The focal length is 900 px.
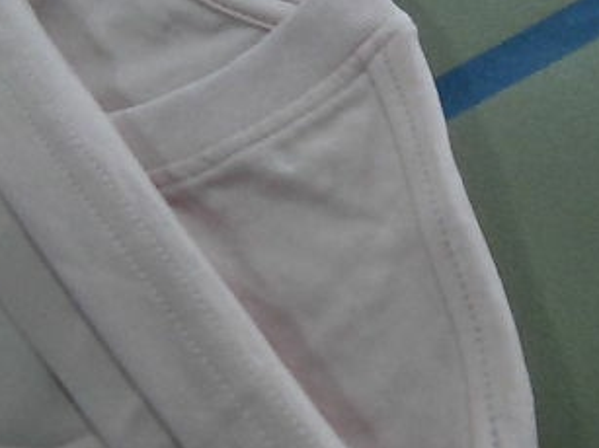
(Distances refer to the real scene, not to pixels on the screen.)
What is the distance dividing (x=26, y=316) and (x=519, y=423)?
10.5cm

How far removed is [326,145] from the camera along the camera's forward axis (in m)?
0.189

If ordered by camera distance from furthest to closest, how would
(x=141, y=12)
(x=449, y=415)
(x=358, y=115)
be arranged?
(x=141, y=12), (x=358, y=115), (x=449, y=415)

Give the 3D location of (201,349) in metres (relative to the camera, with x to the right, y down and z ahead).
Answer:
(-0.018, 0.024, 0.179)

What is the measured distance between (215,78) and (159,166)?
2.3 centimetres

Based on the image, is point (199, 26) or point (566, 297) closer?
point (566, 297)

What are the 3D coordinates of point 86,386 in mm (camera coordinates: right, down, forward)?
(-42, 33, 190)

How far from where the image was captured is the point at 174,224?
0.190 metres

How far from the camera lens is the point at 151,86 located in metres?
0.207

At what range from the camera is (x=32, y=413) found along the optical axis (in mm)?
193

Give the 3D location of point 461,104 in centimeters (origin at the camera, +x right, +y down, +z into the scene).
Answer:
(3.4, -2.5, 18.5)

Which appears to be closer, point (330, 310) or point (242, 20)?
point (330, 310)

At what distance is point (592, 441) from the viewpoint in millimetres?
159

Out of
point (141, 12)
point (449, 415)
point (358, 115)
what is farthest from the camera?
point (141, 12)

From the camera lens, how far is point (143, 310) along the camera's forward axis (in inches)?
7.30

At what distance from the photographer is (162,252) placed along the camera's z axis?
187 mm

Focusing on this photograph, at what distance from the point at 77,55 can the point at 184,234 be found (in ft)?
0.185

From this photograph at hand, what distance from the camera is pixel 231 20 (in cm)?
20.5

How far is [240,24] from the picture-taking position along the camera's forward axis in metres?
0.204

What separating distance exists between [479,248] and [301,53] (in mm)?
59

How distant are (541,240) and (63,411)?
10.2 cm

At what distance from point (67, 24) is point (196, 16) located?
0.033 meters

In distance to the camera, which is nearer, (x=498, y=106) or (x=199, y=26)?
(x=498, y=106)
